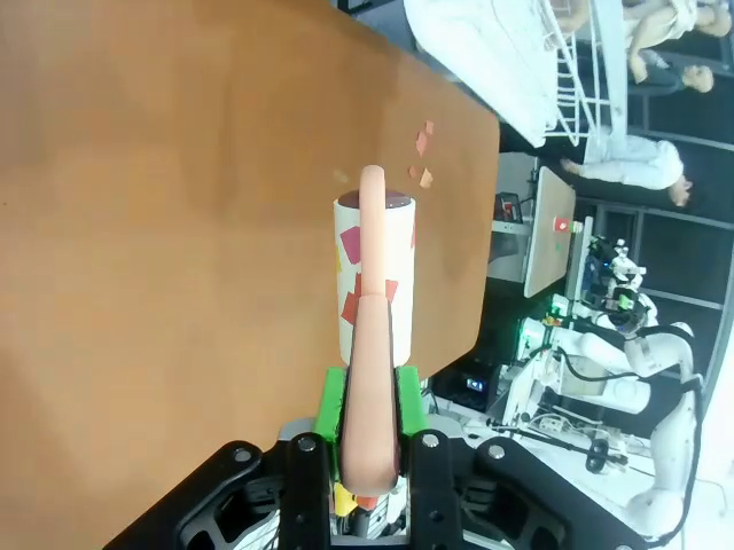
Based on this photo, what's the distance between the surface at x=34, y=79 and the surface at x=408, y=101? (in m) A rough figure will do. 0.53 m
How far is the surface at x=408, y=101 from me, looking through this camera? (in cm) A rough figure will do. 61 cm
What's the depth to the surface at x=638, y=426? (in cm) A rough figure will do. 395 cm
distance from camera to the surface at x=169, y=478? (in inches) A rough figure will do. 14 in
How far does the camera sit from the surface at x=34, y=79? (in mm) 207 mm
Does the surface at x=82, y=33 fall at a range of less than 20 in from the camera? yes
